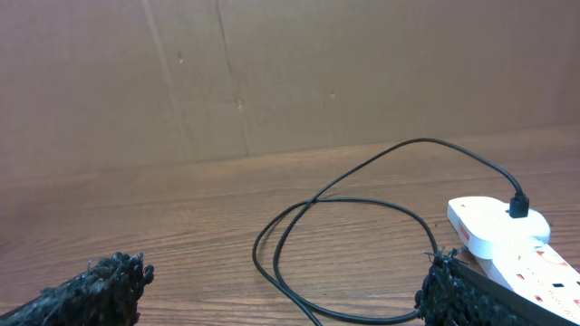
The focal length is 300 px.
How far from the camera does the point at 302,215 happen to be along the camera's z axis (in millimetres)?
432

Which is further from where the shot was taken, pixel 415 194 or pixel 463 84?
pixel 463 84

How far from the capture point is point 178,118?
641mm

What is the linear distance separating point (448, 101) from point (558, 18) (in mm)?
205

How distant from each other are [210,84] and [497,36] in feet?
1.765

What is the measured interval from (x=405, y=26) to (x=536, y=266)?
42.4cm

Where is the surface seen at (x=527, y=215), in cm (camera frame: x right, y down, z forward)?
(22.6, 5.0, 27.4)

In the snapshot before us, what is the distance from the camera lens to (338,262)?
0.339 metres

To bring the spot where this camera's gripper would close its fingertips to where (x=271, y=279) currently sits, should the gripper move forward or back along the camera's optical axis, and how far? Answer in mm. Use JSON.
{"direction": "forward", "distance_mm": 229}

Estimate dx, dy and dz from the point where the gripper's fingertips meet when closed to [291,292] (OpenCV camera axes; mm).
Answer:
(4, 103, 216)

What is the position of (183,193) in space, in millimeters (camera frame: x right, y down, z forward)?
(-194, 60, 549)

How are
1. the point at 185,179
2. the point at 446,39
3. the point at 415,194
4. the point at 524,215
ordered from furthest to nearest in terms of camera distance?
the point at 185,179 > the point at 446,39 > the point at 415,194 > the point at 524,215

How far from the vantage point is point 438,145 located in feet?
1.850

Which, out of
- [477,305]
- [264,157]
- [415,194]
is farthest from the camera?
[264,157]

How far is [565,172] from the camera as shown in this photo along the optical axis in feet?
1.386

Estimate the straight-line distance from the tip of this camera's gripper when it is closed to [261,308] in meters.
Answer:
0.235

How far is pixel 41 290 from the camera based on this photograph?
1.223ft

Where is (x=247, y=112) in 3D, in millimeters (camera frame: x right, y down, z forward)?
(-83, -103, 620)

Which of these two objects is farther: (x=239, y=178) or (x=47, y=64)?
(x=47, y=64)

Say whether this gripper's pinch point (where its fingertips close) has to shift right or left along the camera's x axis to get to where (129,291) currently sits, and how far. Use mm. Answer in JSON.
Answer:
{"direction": "left", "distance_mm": 47}

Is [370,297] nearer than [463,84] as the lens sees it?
Yes

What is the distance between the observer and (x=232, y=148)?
25.93 inches

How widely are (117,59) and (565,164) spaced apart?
2.679 ft

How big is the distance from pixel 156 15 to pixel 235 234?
44.6 cm

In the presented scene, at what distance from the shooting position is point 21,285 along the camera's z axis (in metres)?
0.386

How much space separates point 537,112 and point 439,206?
354 mm

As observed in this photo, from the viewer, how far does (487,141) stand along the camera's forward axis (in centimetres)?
54.4
